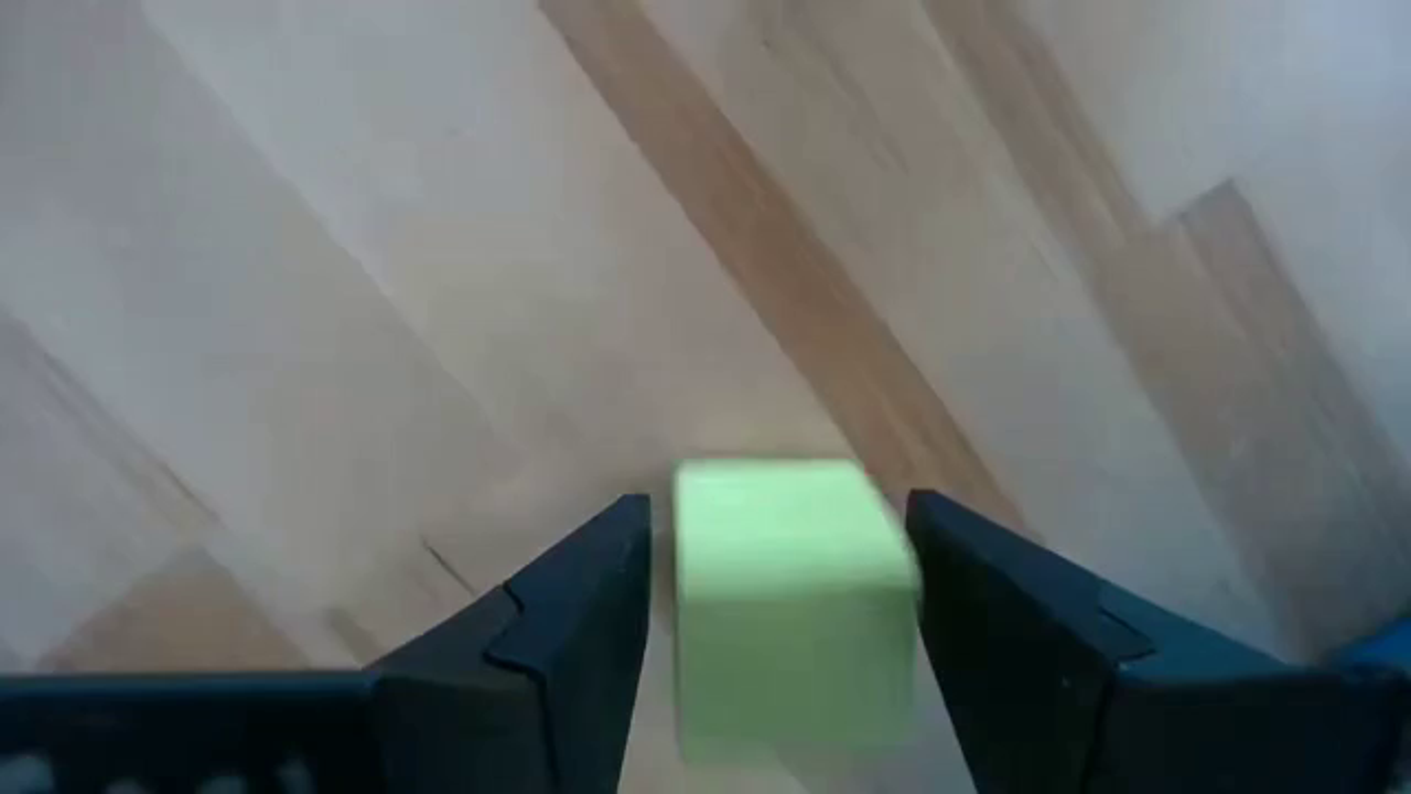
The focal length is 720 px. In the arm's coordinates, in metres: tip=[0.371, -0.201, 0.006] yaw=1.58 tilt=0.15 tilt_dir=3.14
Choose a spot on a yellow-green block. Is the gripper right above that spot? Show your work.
Yellow-green block: at (790, 596)
Where the gripper would land: (787, 521)
Offset right in the image ≈ -0.001 m
Offset up in the image ≈ -0.003 m
Image right, in the arm's axes = (cos(yaw), sin(yaw)) = (cos(1.58), sin(1.58)) = (-0.009, 1.000)
Image up, in the arm's axes = (-sin(yaw), cos(yaw)) = (-1.000, -0.009)
Move = offset right × image right + offset up × image up = -0.001 × (-0.009, 1.000) + (-0.003) × (-1.000, -0.009) = (0.003, -0.001) m
New position = tip + move = (0.371, -0.201) + (0.003, -0.001) = (0.374, -0.202) m
Length of the move = √(0.003² + (-0.001)²) = 0.003 m
Lined up (within 0.02 m)? 0.003 < 0.02, so yes
